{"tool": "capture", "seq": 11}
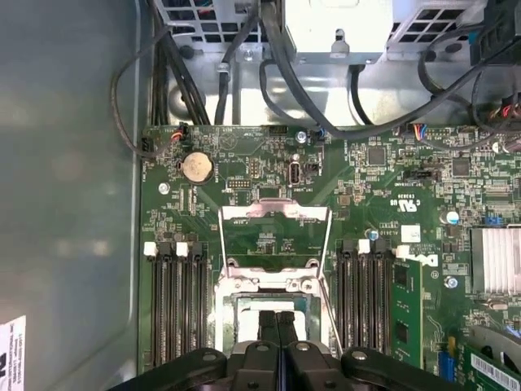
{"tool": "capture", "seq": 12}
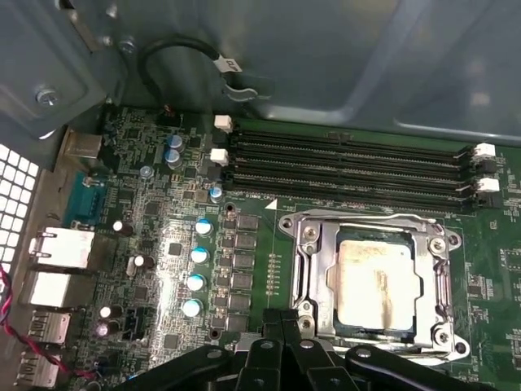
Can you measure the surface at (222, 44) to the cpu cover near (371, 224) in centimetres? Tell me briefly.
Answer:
Somewhere around 11.9 centimetres.
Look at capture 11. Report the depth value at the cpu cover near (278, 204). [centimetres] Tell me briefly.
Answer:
The cpu cover near (278, 204) sits about 21.7 centimetres away.
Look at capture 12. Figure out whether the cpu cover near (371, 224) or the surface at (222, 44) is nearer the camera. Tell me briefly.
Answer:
The surface at (222, 44) is closer to the camera.
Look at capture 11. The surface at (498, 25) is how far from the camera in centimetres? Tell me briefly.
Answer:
It's about 16.1 centimetres away.
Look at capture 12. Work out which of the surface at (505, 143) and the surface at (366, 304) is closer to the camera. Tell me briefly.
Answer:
I'd say the surface at (366, 304).
